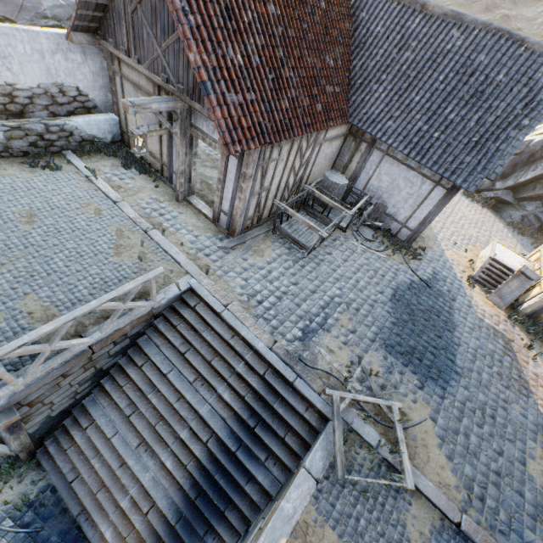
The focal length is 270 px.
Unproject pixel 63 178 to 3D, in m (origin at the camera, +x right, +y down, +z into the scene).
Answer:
(-6.09, -2.71, 7.93)

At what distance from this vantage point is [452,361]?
24.3 feet

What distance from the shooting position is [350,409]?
5742 mm

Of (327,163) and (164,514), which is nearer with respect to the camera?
(164,514)

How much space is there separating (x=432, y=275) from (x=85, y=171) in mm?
11934

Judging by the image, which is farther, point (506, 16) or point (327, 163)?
point (506, 16)

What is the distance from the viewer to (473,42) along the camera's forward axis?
775 centimetres

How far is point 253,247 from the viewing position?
819cm

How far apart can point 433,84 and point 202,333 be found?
9665 mm

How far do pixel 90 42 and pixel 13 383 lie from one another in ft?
27.6

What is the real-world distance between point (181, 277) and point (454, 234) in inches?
465

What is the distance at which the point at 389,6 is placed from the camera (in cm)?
853

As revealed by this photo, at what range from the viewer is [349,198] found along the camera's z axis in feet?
35.9

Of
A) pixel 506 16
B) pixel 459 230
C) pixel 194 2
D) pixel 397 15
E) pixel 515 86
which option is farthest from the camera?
pixel 506 16

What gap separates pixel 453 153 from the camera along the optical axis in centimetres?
780

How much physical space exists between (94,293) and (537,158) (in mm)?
20566

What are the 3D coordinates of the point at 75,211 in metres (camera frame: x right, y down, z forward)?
(-5.24, -1.60, 7.27)

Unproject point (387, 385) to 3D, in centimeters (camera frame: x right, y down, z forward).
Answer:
(273, 269, 640)

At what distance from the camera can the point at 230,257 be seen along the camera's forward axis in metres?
7.68

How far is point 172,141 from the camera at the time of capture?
25.5 ft

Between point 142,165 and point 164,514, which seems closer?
point 164,514

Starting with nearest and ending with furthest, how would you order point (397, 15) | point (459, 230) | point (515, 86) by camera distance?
point (515, 86) < point (397, 15) < point (459, 230)

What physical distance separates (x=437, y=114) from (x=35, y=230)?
11.3 metres
